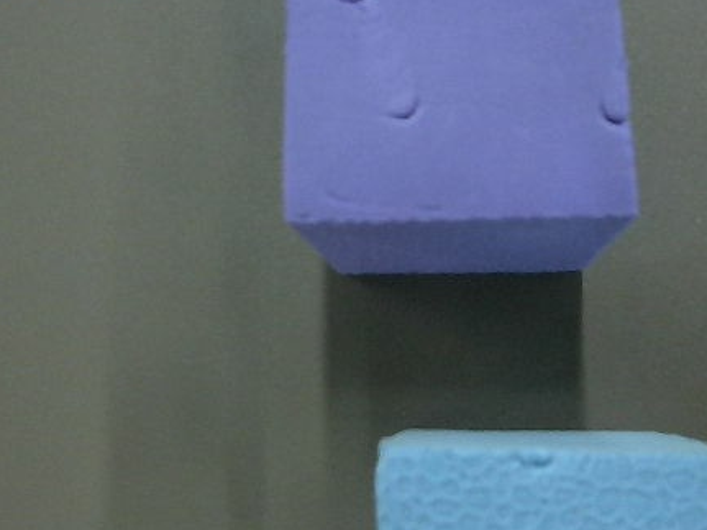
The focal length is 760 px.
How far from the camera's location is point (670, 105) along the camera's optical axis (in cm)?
20.8

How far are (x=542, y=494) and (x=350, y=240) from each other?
0.215 feet

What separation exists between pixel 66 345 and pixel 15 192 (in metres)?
0.048

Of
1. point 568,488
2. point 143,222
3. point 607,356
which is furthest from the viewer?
point 143,222

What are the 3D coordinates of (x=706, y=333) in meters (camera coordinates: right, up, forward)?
(0.095, -0.019, 0.199)

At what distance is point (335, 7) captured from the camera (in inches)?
6.10

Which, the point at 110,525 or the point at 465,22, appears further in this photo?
the point at 110,525

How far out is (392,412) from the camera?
206 mm

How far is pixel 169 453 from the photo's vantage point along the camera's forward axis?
212 millimetres

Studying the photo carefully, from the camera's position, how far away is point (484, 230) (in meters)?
0.157

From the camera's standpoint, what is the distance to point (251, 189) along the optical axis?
219 millimetres

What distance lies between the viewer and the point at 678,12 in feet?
0.692

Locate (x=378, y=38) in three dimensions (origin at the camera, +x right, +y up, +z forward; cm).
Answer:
(0.5, 4.6, 15.3)

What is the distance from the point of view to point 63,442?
0.707ft

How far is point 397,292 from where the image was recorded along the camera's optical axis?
0.209 metres

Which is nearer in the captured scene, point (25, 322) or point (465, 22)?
point (465, 22)

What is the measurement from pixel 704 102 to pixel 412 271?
0.314 feet

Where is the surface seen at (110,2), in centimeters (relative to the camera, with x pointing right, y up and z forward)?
(-7.3, 7.9, 23.2)

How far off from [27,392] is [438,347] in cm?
11.5

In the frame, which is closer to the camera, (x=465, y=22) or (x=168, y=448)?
(x=465, y=22)

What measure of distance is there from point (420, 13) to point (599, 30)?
3.6 cm

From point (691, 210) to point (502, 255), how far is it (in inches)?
2.46

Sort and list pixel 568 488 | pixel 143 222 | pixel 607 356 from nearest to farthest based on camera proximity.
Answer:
pixel 568 488 → pixel 607 356 → pixel 143 222
